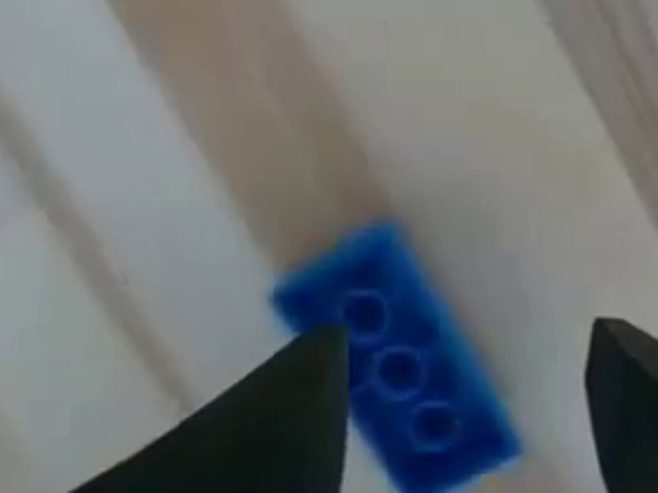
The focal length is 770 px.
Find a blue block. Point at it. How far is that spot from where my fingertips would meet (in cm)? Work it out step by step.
Where the fingertips would meet: at (470, 354), depth ≈ 10.9 cm
Blue block: at (425, 409), depth ≈ 18.8 cm
Ahead = object depth - fingertip depth = 18.8 - 10.9 = 7.9 cm
Right of the fingertips ≈ -0.3 cm
Down from the fingertips ≈ 2.7 cm
Distance = sqrt(ahead^2 + right^2 + down^2) = sqrt(7.9^2 + (-0.3)^2 + 2.7^2) = 8.4 cm
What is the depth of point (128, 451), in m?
0.21
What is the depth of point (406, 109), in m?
0.19
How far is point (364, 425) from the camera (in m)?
0.19
